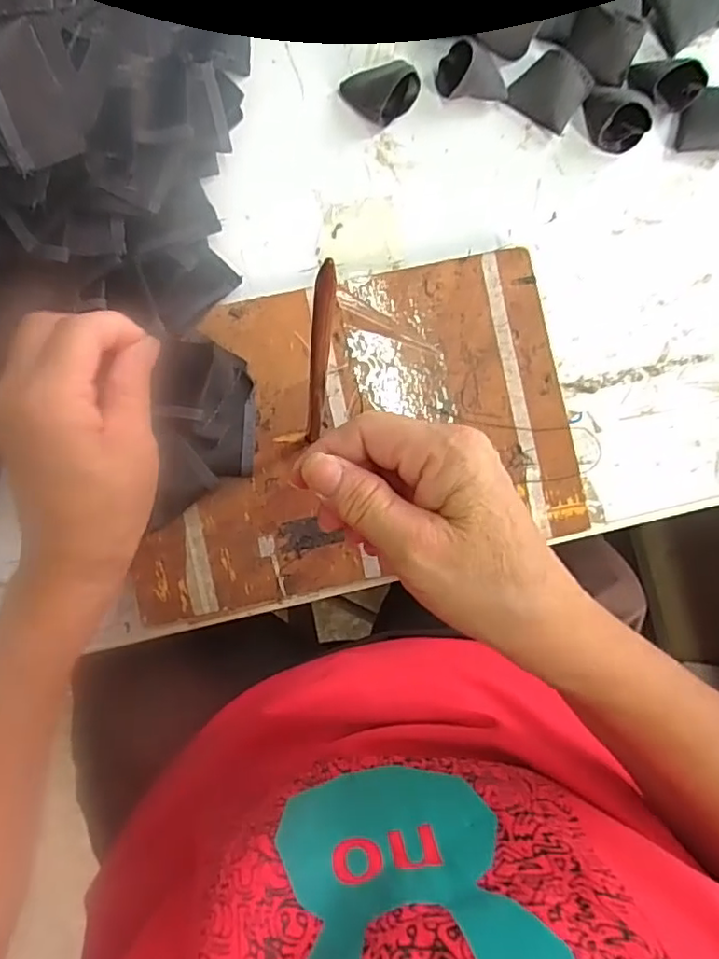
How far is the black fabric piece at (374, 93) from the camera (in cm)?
36.7
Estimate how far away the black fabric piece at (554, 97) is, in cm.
37.1
